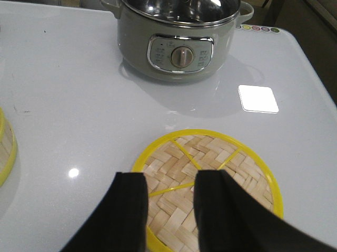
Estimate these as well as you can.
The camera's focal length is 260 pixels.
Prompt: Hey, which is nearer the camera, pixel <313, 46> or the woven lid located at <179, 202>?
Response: The woven lid located at <179, 202>.

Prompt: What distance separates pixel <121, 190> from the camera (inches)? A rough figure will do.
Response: 4 in.

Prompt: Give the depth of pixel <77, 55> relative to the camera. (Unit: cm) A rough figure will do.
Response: 57 cm.

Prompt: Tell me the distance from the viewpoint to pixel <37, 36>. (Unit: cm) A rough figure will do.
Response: 60 cm.

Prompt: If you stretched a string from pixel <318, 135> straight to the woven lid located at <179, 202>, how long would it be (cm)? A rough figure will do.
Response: 32 cm.

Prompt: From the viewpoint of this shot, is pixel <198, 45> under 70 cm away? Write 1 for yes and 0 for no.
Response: 1

